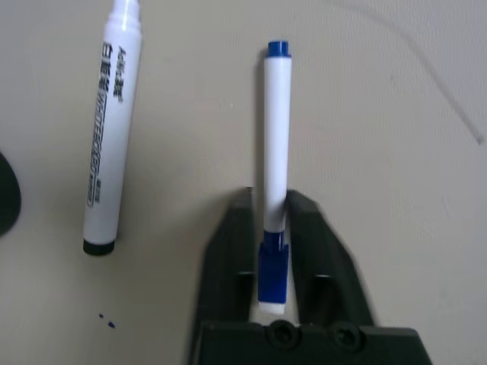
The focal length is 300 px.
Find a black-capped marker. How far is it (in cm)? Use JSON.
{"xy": [111, 122], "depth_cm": 12.5}
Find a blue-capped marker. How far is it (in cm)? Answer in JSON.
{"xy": [275, 174], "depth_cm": 12.7}
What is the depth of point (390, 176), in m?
0.126
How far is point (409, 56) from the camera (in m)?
0.111
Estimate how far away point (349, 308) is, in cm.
7.2
